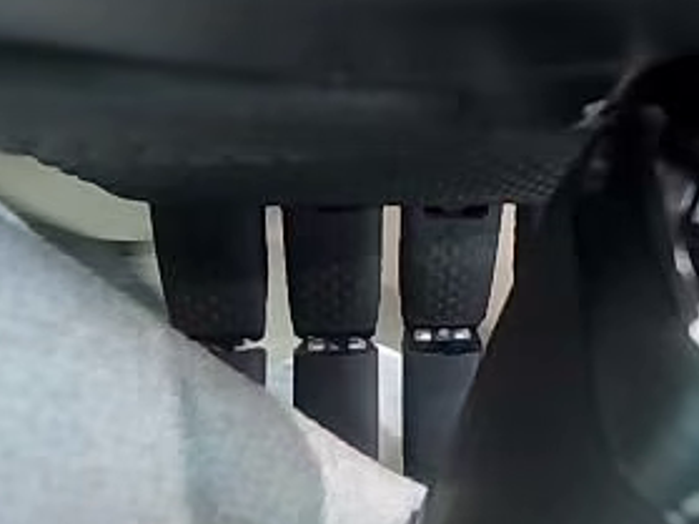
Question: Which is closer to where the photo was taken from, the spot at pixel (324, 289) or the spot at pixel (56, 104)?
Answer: the spot at pixel (56, 104)

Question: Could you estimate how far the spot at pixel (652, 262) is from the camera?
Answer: 6.2 cm

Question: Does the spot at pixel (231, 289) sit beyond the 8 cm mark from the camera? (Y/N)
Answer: Y

